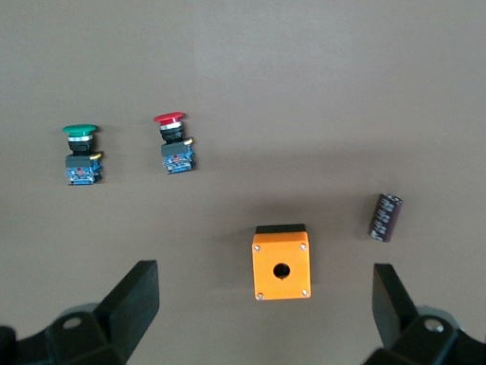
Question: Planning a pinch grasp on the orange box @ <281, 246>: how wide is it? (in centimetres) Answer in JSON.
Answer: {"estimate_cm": 7.1}

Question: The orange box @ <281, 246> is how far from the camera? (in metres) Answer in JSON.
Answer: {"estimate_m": 0.467}

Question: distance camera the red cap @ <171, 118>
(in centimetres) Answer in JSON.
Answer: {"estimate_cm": 47.3}

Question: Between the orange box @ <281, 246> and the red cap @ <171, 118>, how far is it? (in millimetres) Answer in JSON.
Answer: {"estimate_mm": 217}

